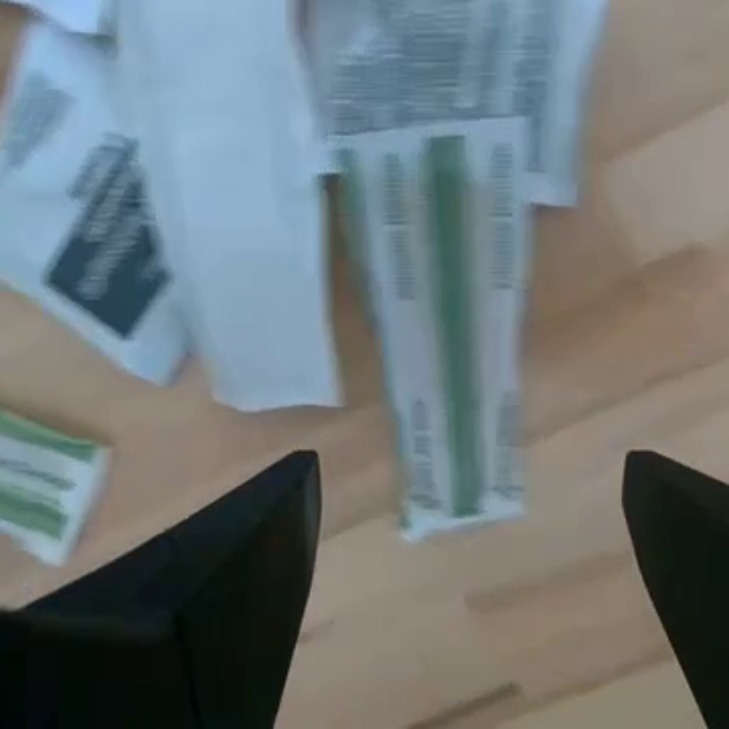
(1) To carry the plain white packet @ x=231, y=223 over to the green-striped strip packet @ x=448, y=347, should the arm head toward the left side of the frame?
A. yes B. no
Solution: B.
(2) Which direction, as seen by the camera, would carry the green-striped strip packet @ x=448, y=347 toward the plain white packet @ x=231, y=223 rather than away from it: right or left?
A. left B. right
Solution: A.
